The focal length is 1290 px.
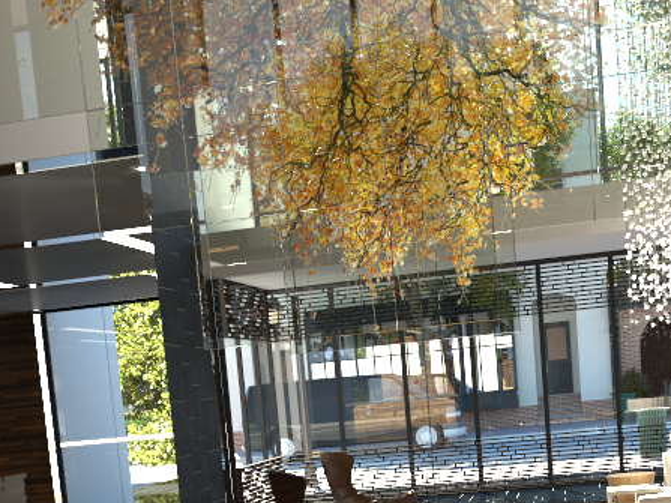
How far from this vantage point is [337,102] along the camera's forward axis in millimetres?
6058

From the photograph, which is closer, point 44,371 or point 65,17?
point 65,17

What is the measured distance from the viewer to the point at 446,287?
5891 mm

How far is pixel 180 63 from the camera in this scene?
6206 millimetres

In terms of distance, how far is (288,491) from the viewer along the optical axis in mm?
6876

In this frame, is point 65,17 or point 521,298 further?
point 521,298

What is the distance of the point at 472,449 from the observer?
671cm

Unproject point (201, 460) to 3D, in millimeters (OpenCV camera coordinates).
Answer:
(-723, 1111, 6980)

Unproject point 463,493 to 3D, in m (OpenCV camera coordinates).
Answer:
(0.67, 1.24, 6.70)

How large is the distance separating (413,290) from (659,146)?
3.86 ft

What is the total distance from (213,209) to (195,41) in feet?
2.41

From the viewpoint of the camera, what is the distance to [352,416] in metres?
6.85

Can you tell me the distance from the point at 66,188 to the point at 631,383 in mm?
3695

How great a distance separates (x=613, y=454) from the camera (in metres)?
6.58

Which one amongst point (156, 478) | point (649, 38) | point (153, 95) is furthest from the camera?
point (156, 478)

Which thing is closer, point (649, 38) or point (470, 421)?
point (649, 38)

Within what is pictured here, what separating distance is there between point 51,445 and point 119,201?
11.0 meters

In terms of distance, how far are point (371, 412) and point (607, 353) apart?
4.03 feet

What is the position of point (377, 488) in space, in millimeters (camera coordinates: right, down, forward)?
(228, 1231, 6787)

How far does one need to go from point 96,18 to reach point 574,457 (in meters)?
3.11

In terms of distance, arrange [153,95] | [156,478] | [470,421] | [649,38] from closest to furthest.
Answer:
[649,38] → [153,95] → [470,421] → [156,478]

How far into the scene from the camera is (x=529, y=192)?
22.3ft

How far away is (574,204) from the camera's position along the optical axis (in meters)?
6.74
